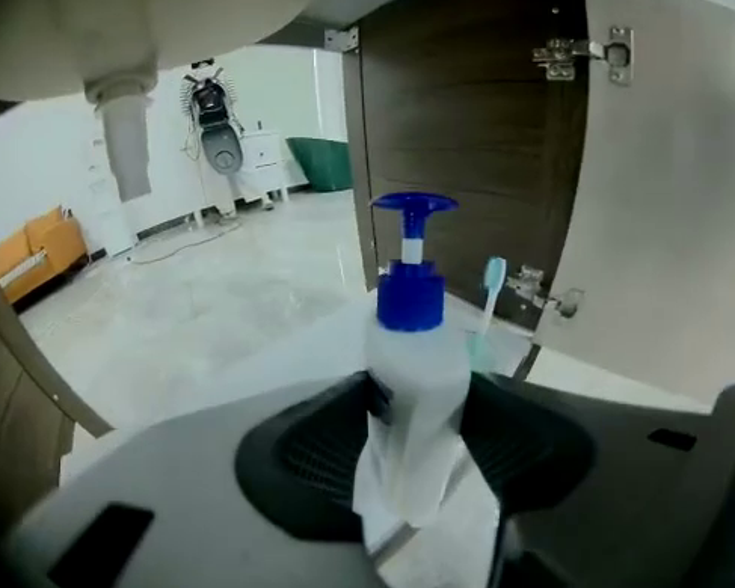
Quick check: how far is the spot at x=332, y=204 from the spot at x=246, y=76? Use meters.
Estimated: 2.05 m.

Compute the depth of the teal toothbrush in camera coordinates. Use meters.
Maybe 0.19 m.

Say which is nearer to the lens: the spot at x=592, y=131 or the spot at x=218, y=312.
The spot at x=592, y=131 is closer.

